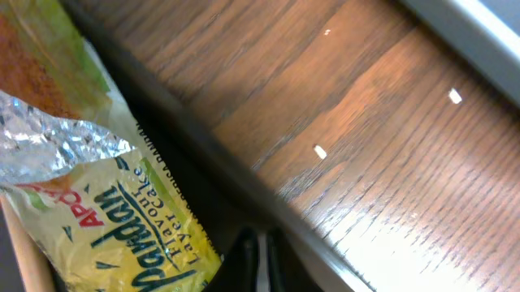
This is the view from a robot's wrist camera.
> Should the hand be moved left or right to match up with the foil wrapper? Tell me briefly.
Hmm, left.
